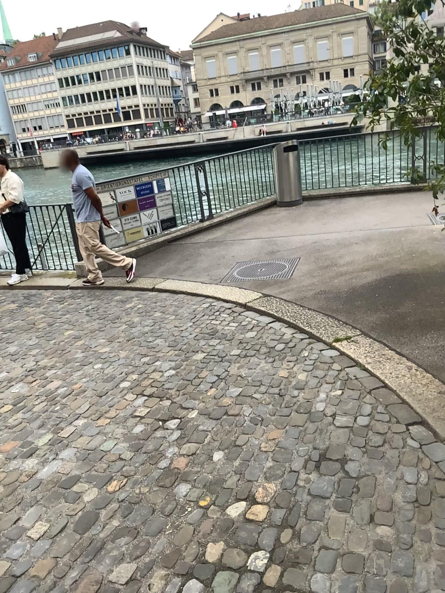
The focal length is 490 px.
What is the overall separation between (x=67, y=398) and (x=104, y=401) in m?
0.30

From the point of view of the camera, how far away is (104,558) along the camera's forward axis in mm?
2018

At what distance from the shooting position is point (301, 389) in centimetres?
319

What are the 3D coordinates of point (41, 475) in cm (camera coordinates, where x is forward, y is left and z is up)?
(262, 95, -98)

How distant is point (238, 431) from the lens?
2.81 metres

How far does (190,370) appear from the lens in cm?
368

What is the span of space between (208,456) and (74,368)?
1.77 metres

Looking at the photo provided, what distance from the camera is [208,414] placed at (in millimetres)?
3031

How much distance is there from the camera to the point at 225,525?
2.11 meters

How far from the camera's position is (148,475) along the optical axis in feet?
8.25

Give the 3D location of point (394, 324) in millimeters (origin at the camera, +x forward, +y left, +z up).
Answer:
(3928, -1373, -273)

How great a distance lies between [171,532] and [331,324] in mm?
2478

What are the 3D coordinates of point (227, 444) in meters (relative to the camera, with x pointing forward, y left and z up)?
(2.69, -0.03, -0.84)

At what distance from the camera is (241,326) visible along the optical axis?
450 centimetres

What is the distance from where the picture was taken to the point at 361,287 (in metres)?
4.77

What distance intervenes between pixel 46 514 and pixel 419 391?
85.0 inches
